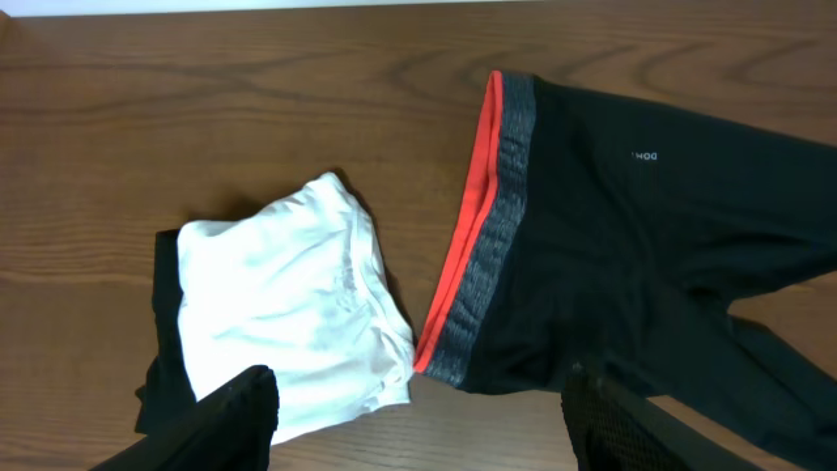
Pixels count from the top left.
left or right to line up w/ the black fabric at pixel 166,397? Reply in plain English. Left, that's it.
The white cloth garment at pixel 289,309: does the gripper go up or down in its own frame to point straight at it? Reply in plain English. Go down.
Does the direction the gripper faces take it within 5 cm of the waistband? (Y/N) N
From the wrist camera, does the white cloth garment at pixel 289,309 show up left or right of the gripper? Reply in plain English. I'd say left.
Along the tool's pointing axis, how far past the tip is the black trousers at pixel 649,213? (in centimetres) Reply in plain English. Something like 34.9 cm.
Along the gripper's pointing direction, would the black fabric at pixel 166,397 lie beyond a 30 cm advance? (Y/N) N
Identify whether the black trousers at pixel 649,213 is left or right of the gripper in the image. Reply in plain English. Pretty sure it's right.
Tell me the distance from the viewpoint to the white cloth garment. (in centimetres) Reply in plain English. The white cloth garment sits about 39.1 cm away.
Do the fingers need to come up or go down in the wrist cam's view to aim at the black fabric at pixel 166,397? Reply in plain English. Shift down.
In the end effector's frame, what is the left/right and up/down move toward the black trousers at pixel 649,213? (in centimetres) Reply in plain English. It's 24.5 cm right and 10.7 cm down.
